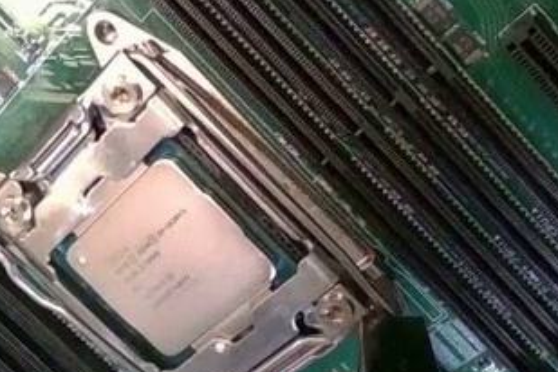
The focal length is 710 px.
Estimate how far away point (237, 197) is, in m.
0.164
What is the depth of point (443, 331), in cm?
17.1
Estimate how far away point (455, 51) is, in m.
0.147
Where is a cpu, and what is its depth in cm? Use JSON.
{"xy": [172, 257], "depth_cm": 16.9}
